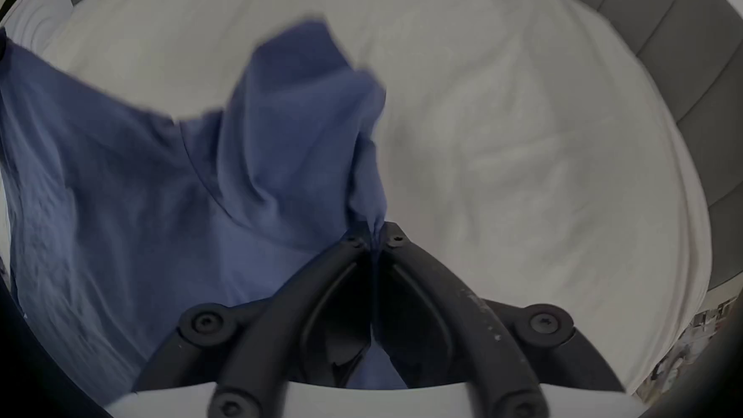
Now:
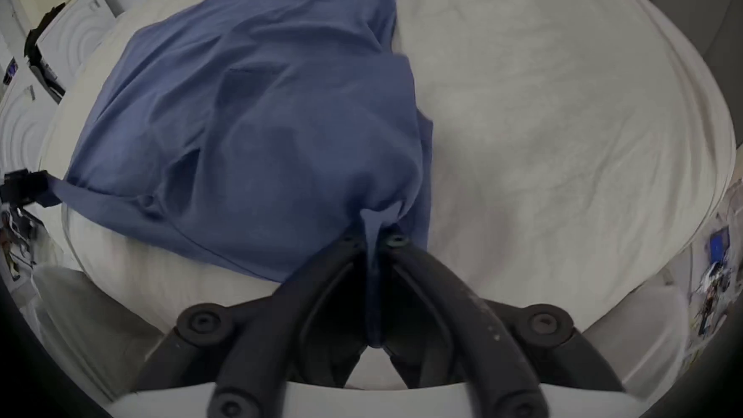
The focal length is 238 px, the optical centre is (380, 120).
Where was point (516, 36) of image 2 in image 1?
[535, 277]
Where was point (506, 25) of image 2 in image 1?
[527, 251]
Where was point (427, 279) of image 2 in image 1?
on the gripper
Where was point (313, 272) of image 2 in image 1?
on the gripper
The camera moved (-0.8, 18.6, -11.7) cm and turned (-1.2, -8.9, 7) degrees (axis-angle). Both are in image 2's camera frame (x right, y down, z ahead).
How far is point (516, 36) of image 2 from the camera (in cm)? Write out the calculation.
In image 1: (535, 277)
Lens distortion: too large to triangulate
Estimated depth ~ 22.3 cm
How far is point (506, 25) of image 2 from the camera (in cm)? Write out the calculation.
In image 1: (527, 251)
Lens distortion: too large to triangulate
Estimated depth ~ 23.5 cm
